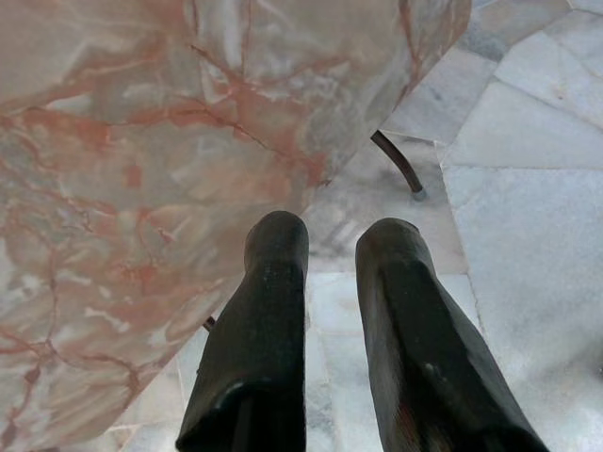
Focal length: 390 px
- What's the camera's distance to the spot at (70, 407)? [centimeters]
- 46.7 centimeters
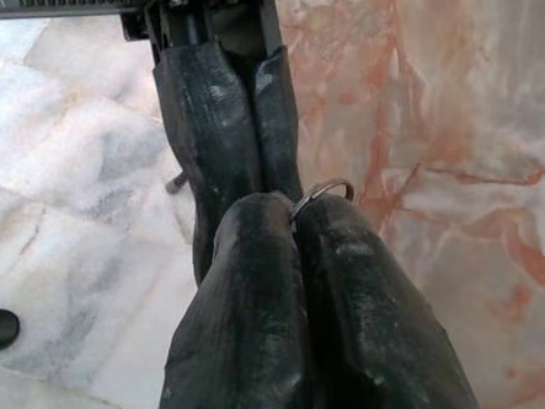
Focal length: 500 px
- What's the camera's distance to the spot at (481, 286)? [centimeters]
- 47.2 centimeters
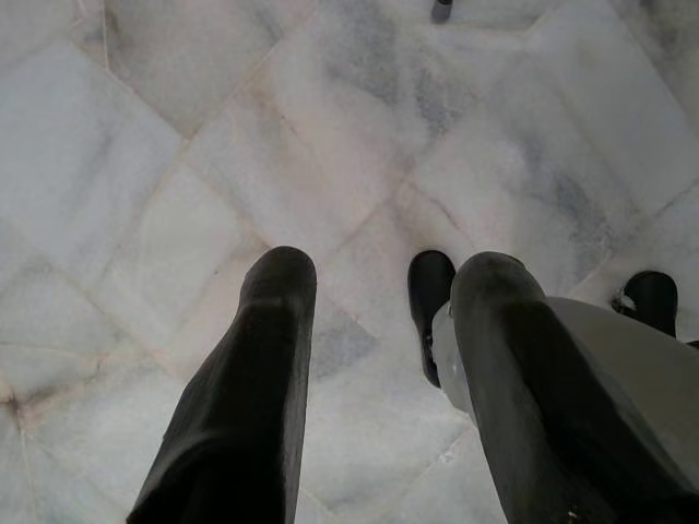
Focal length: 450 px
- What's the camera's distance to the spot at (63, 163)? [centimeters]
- 66.7 centimeters
